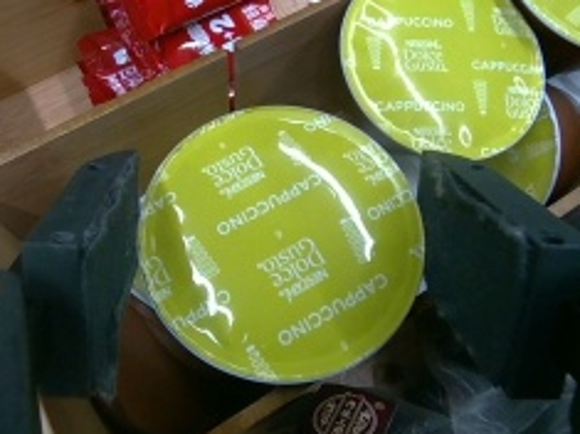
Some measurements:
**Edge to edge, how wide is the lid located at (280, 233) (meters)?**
0.044 meters

